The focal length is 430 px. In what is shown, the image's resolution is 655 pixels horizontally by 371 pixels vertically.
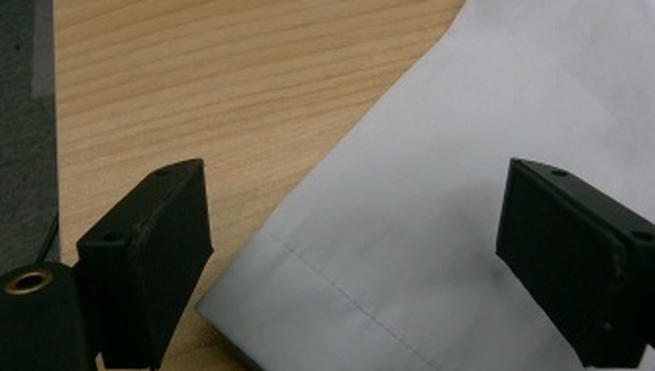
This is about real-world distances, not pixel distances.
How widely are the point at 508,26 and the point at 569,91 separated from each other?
0.032 meters

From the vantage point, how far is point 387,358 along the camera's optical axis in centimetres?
9.9

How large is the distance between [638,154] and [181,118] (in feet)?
0.450

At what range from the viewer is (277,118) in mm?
134

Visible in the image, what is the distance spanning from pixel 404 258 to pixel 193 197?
56mm

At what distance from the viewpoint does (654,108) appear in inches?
5.11

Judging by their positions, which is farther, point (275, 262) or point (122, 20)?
point (122, 20)

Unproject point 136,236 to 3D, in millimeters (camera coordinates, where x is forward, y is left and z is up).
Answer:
(66, 30, -8)

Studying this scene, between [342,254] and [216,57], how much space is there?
0.084 m

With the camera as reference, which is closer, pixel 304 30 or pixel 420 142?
pixel 420 142

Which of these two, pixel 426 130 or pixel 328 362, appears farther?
pixel 426 130

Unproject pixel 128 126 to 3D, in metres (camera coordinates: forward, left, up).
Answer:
(0.135, 0.064, 0.019)

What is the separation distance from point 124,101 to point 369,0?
94mm

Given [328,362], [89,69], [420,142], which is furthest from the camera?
[89,69]

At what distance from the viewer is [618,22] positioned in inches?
5.81

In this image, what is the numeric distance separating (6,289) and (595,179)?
0.444 feet

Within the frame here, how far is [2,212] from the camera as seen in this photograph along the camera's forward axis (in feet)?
2.910

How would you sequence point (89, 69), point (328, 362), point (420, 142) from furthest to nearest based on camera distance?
1. point (89, 69)
2. point (420, 142)
3. point (328, 362)

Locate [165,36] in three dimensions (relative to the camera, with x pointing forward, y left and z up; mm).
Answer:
(154, 59, 55)

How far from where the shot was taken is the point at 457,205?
0.118m

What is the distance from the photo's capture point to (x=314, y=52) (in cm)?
14.7

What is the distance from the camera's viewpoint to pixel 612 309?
2.60 inches

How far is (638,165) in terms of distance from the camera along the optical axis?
12.1 centimetres
